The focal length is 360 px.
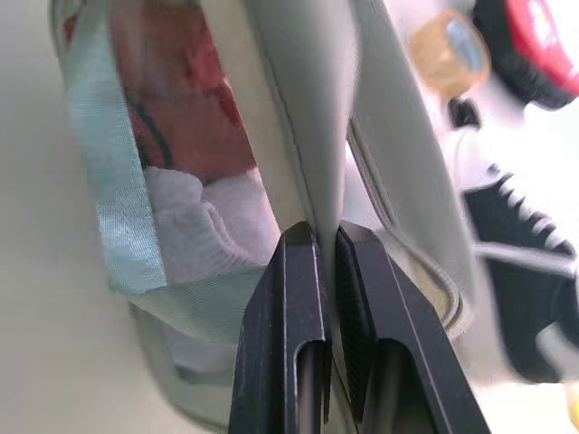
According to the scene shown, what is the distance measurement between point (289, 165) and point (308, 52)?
0.092 feet

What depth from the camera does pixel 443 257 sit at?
0.372ft

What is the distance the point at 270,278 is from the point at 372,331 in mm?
21

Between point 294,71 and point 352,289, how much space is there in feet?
0.176

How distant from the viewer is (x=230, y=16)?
0.292 ft

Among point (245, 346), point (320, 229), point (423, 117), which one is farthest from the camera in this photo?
point (423, 117)

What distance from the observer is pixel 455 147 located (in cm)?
35.9

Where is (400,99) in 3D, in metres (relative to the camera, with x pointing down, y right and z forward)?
(-0.037, 0.037, 0.114)

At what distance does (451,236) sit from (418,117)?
0.041 metres

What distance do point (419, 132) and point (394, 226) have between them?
0.108 ft

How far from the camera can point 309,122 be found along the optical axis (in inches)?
3.40

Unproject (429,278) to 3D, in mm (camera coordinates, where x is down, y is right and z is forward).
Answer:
(20, 45, 113)

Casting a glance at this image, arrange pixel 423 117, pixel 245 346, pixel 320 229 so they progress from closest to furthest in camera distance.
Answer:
pixel 245 346
pixel 320 229
pixel 423 117

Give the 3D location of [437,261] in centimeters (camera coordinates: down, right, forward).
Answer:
(1.5, 4.8, 11.3)

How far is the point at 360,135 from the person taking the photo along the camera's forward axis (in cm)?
10.2

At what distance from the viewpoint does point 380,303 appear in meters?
0.063

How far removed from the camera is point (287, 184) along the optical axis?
0.091 meters

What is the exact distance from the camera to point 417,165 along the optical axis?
0.379 feet

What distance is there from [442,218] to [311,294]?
7.0 cm

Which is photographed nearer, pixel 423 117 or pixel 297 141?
pixel 297 141

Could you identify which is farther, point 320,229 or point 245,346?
point 320,229

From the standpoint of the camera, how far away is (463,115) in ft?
1.441

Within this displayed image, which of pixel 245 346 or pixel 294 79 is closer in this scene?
pixel 245 346
